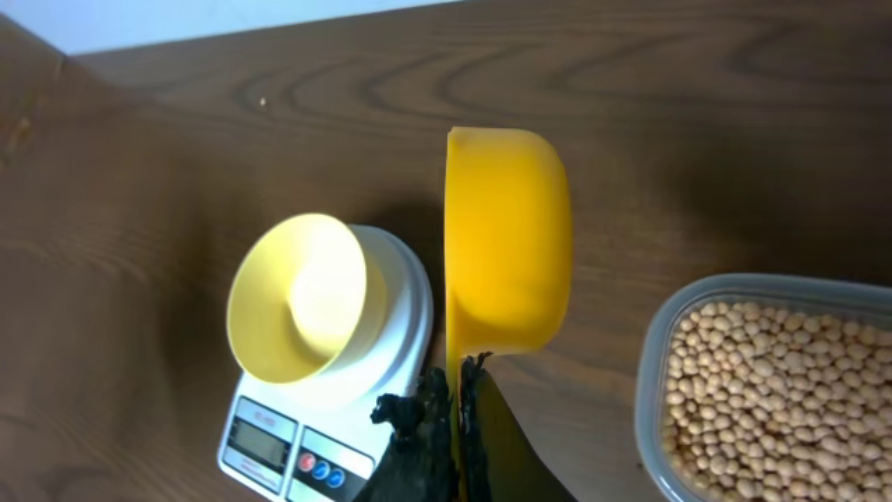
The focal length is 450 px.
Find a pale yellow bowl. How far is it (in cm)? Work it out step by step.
Pixel: (308, 294)
Opposite edges: (278, 225), (324, 369)
Span in pixels = √((324 − 278)² + (369 − 225)²) = 151 px
Real span ≈ 11.0 cm
Distance = focal length × real span ÷ span in pixels = 450 × 11.0 ÷ 151 = 32.8 cm
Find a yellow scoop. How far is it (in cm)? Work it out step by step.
Pixel: (509, 225)
Opposite edges: (508, 130), (508, 353)
Span in pixels = 353 − 130 = 223 px
Real span ≈ 5.2 cm
Distance = focal length × real span ÷ span in pixels = 450 × 5.2 ÷ 223 = 10.5 cm
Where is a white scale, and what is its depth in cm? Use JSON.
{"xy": [301, 444], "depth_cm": 33.6}
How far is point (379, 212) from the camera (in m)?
0.41
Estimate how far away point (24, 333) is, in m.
0.56
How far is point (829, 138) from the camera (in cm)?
28.5
